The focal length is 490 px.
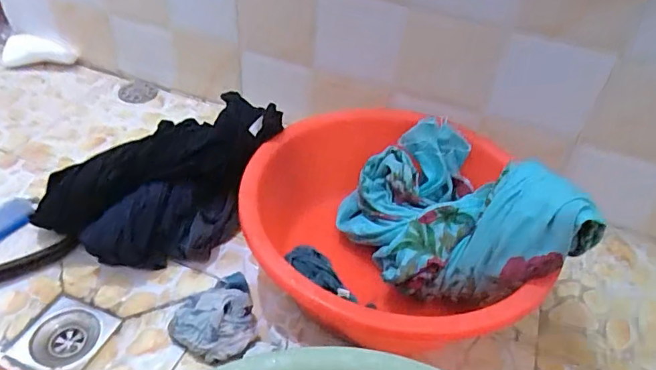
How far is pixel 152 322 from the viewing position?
0.62 meters

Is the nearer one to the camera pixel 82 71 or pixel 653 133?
pixel 653 133

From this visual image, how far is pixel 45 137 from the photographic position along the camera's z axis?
81.2 cm

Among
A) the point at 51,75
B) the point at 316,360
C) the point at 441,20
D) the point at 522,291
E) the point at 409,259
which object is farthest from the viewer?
the point at 51,75

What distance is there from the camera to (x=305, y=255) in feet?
2.00

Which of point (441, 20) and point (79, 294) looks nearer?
point (79, 294)

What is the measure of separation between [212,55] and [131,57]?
16.8 cm

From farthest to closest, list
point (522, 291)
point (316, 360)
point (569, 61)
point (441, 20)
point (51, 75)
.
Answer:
point (51, 75)
point (441, 20)
point (569, 61)
point (522, 291)
point (316, 360)

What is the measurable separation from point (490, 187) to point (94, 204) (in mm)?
502

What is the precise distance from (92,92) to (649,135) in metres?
0.94

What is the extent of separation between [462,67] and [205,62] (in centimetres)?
45.1

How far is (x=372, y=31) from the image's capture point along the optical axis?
2.823 feet

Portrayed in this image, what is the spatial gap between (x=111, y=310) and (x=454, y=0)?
0.68 metres

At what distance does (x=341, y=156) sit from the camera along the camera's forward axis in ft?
2.37

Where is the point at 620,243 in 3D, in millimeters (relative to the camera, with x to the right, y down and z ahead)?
(465, 93, 777)

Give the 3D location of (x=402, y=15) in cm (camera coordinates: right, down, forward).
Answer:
(12.3, -28.0, 80.7)

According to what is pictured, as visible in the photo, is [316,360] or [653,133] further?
[653,133]

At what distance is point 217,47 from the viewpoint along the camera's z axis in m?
0.84

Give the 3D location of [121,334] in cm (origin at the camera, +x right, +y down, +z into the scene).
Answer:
(-25.8, 18.7, 61.1)

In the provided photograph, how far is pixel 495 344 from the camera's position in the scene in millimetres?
616

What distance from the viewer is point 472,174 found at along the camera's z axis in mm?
748

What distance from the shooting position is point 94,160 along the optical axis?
633mm

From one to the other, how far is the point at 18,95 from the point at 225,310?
0.63m
